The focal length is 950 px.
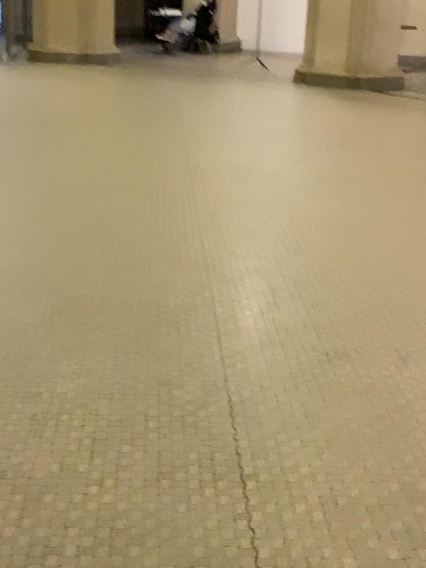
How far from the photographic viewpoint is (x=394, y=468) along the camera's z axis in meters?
2.77

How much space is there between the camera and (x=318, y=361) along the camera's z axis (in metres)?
3.50

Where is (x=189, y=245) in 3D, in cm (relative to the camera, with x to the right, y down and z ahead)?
(-12, -19, 477)

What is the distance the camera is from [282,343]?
3649 millimetres

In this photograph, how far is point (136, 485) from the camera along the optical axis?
2615 mm

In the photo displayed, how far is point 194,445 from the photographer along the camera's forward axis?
2851mm

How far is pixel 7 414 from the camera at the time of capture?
2976mm

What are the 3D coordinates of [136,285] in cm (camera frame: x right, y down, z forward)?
(-34, 1, 419)

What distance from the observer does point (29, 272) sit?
14.1 feet

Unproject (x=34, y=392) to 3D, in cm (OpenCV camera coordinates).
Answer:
(-59, 36, 314)

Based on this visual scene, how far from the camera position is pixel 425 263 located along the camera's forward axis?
4665 millimetres

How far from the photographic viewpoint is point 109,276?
428cm
